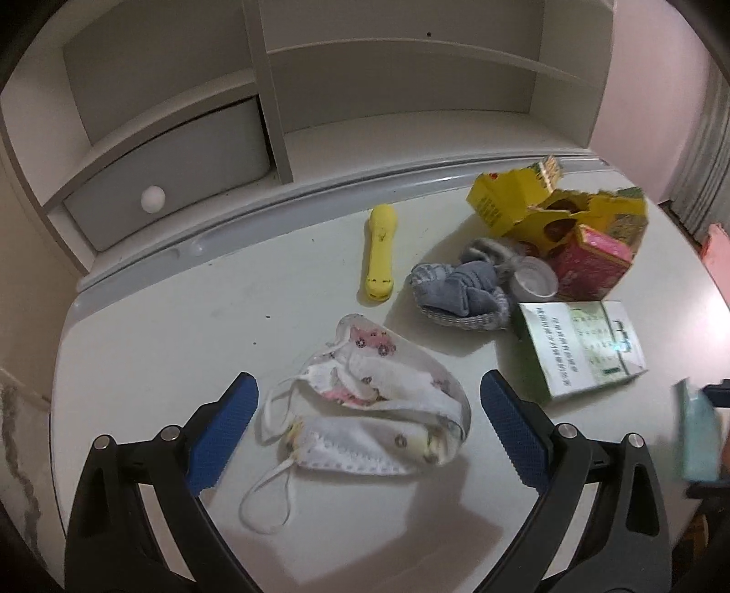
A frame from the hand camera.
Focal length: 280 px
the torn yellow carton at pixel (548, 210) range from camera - 12.5 centimetres
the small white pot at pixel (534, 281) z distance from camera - 14.0 centimetres
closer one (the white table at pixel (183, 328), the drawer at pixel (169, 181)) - the white table
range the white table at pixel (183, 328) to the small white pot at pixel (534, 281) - 22.0 centimetres
